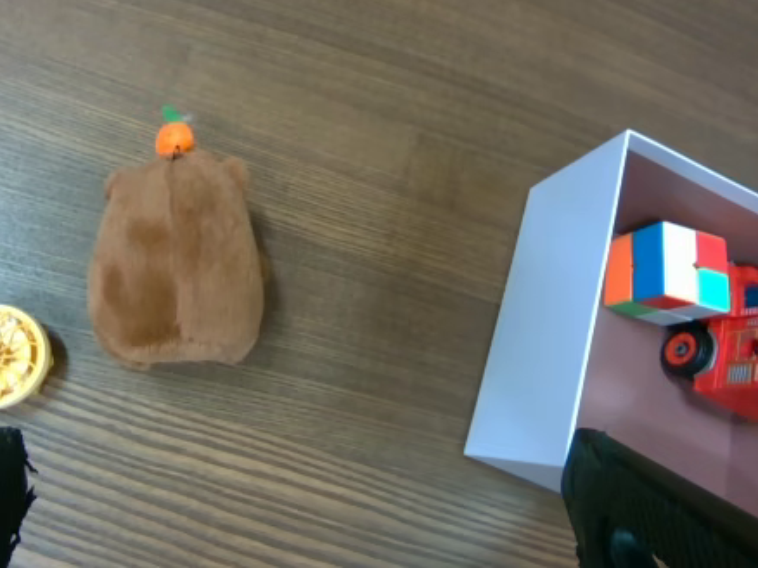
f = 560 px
Prompt: Between the red toy car and the brown plush toy, which lies closer to the gripper fingers?
Response: The brown plush toy.

Prompt: distance left right from fingers to the coloured cube at x=668, y=258?
Response: 22.5 cm to the right.

Prompt: Determine the axial distance between the fingertips and the coloured cube at x=668, y=258.
Response: 23.4 cm.

